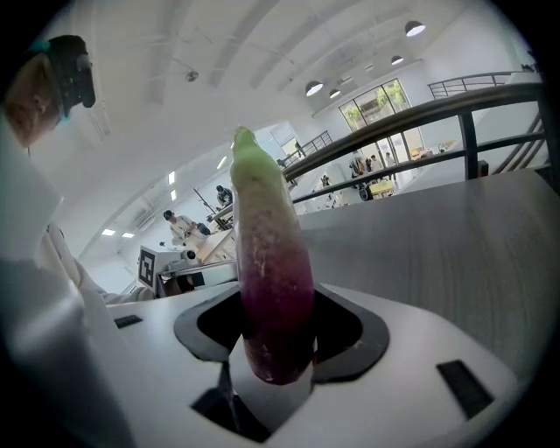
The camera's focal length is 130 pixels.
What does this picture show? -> It shows a wide-angle view of a purple and green vegetable held between dark gripper fingers in a large white indoor space with people in the background.
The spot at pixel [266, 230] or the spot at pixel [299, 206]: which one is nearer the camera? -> The spot at pixel [266, 230]
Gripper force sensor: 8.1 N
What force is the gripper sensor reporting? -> 8.1 N
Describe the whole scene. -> A gripper holds a long vegetable, pale green at the top and purple toward the bottom, upright in front of the camera. Behind it are a dark grey surface, metal railings and a bright white room with hanging lamps and large windows. A person wearing a dark cap is close by on the left, and other people are in the background.
